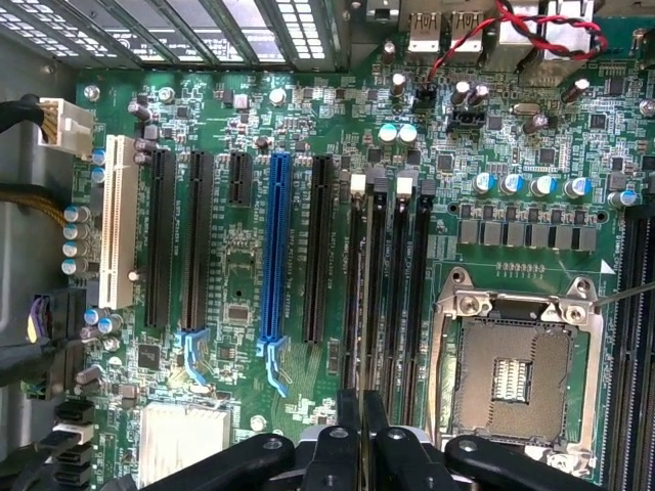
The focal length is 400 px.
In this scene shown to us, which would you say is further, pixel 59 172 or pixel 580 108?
pixel 59 172

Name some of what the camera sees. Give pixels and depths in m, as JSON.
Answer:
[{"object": "open CPU socket", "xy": [512, 373], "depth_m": 0.190}]

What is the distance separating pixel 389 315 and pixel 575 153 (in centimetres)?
11.5

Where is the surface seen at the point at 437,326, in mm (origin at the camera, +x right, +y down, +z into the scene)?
(53, 37, 193)

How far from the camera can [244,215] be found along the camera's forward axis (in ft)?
0.67

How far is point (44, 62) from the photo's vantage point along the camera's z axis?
0.20 metres

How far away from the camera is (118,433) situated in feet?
0.71

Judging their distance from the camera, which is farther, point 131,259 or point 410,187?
point 131,259

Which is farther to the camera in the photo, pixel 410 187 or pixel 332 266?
pixel 332 266

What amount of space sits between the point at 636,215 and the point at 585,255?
0.03 meters

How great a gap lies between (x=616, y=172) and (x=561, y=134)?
30mm

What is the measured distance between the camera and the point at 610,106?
0.599 ft

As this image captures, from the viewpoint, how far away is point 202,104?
0.21m

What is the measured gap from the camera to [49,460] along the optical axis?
0.21m

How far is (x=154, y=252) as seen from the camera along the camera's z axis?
0.20 metres

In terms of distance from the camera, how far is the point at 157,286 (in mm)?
201

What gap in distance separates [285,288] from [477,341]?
9.6 cm

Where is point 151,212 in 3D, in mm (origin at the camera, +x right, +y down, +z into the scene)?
(-87, -19, 200)
